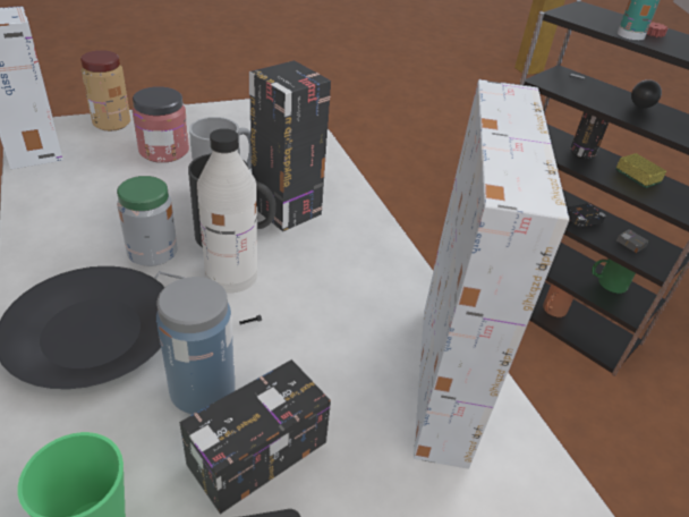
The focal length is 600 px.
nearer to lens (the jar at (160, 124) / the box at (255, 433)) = The box
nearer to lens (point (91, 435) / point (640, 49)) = Point (91, 435)
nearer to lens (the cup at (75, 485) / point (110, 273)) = The cup at (75, 485)
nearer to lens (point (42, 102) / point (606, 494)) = Point (42, 102)
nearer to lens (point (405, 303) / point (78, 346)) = Point (78, 346)
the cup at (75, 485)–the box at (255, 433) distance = 0.154 metres
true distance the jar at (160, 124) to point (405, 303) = 0.461 metres
